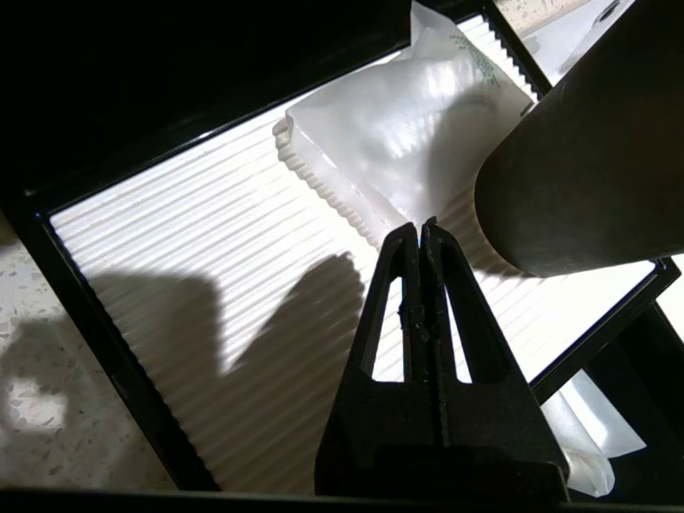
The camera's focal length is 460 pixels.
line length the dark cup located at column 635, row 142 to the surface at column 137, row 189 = 151 mm
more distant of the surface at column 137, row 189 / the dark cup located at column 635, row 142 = the surface at column 137, row 189
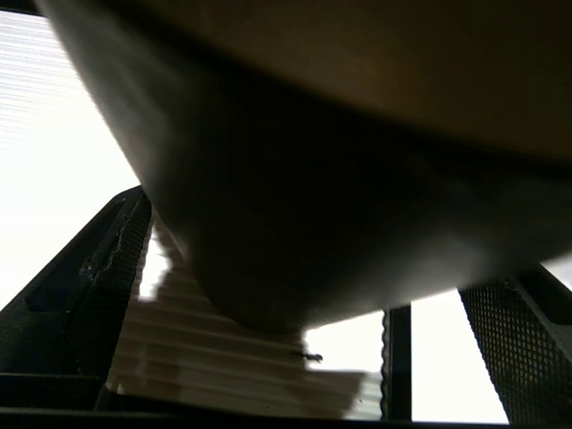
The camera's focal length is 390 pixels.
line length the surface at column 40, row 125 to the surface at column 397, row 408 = 160 mm
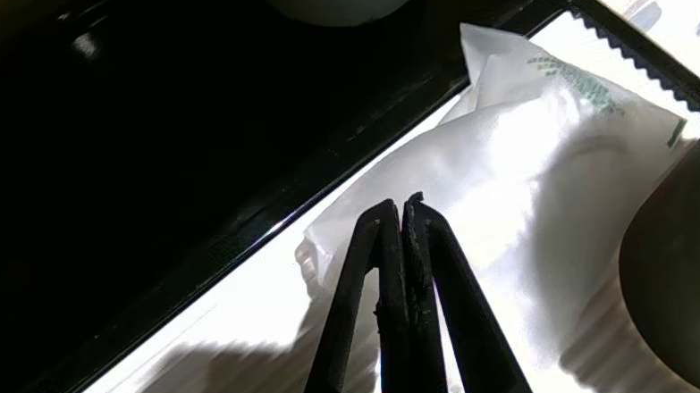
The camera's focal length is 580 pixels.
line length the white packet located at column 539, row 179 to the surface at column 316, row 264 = 59 mm
